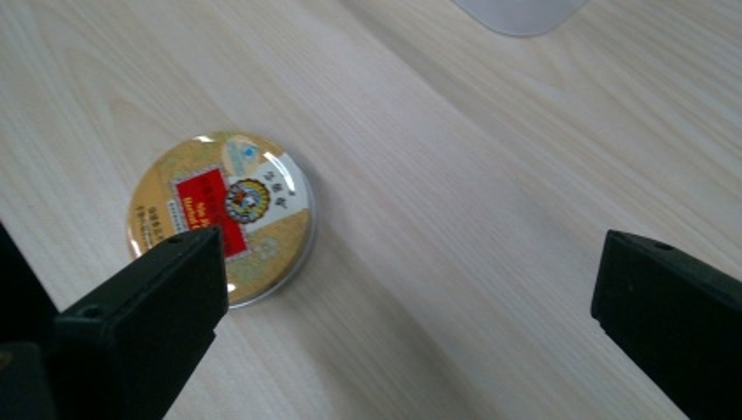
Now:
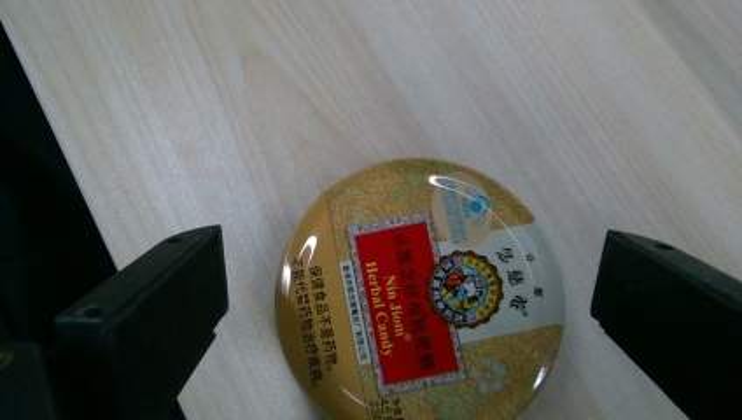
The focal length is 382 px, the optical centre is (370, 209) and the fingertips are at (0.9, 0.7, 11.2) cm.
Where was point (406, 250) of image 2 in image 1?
[208, 186]
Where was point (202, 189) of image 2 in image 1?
[86, 193]
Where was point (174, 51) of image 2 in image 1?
[60, 110]
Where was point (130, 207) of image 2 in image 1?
[34, 216]
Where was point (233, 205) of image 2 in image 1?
[110, 198]
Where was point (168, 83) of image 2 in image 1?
[58, 130]
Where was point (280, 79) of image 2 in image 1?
[138, 114]
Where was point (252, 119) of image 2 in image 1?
[121, 143]
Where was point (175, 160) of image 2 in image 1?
[66, 178]
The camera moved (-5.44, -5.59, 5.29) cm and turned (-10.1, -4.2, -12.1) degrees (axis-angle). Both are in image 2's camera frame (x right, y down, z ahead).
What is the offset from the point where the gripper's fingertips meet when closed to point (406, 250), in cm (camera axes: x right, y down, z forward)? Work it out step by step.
In image 1: (208, 186)
Lens distortion: small
Without the rotation = (208, 186) rotated by (10.1, 4.2, 12.1) degrees = (251, 88)
Disparity in y = 88 - 250 = -162 px
Pixels from centre = 88 - 209 = -121 px
Depth = (focal length * move down - pixels from centre * move ahead) / disparity = (382 * (-5.59) - (-121) * 5.29) / (-162) = (-2135.38 - (-640.09)) / (-162) = -1495.29 / (-162) = 9.2 cm
Right of the camera = (x - centre x) * depth / focal length = (406 - 370) * 9.2 / 382 = 0.9 cm
Down from the camera = (y - centre y) * depth / focal length = (250 - 209) * 9.2 / 382 = 1.0 cm
Offset = (right, down, depth) - fingertips = (0.9, 1.0, 9.2) - (0.9, 0.7, 11.2) = (0.0, 0.3, -2.0) cm
Would the fingertips close on that exact spot? yes
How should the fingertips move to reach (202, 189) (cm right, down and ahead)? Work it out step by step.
In image 1: (86, 193)
Lens distortion: small
Without the rotation = (86, 193) rotated by (10.1, 4.2, 12.1) degrees = (134, 71)
Disparity in y = 71 - 189 = -118 px
Pixels from centre = 71 - 209 = -138 px
Depth = (focal length * move down - pixels from centre * move ahead) / disparity = (382 * (-5.59) - (-138) * 5.29) / (-118) = (-2135.38 - (-730.02)) / (-118) = -1405.36 / (-118) = 11.9 cm
Right of the camera = (x - centre x) * depth / focal length = (202 - 370) * 11.9 / 382 = -5.2 cm
Down from the camera = (y - centre y) * depth / focal length = (189 - 209) * 11.9 / 382 = -0.6 cm
Offset = (right, down, depth) - fingertips = (-5.2, -0.6, 11.9) - (0.9, 0.7, 11.2) = (-6.1, -1.3, 0.7) cm
Would the fingertips close on that exact spot? no
